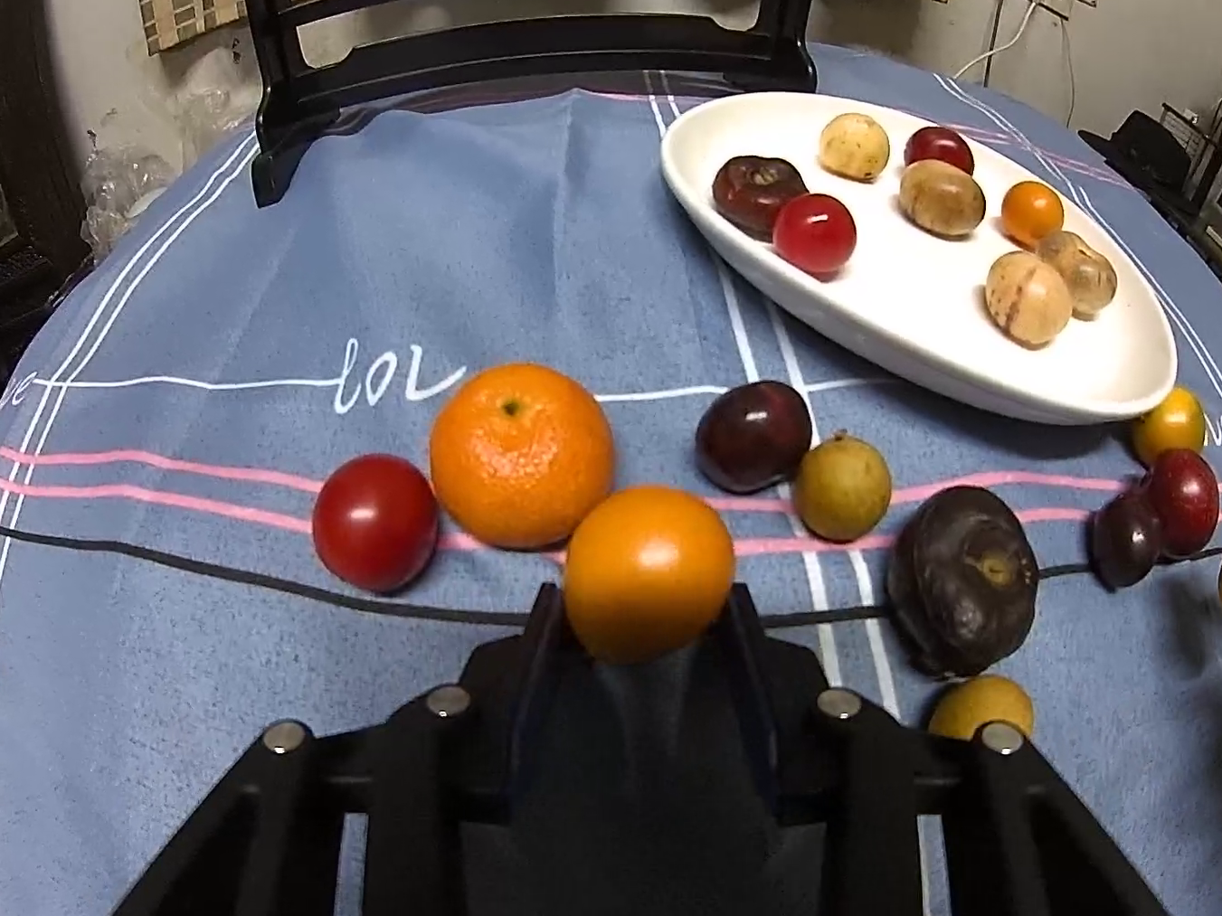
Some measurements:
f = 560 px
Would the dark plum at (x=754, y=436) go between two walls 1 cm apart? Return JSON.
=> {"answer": false}
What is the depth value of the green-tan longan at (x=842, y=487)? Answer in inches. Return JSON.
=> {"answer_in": 4.9}
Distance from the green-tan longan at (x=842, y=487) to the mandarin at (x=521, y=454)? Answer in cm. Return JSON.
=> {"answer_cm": 7.4}
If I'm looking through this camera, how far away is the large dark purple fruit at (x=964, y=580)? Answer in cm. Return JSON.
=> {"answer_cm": 11.0}
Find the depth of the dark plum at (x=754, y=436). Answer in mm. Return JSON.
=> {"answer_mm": 134}
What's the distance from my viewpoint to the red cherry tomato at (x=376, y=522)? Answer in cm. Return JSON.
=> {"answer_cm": 11.1}
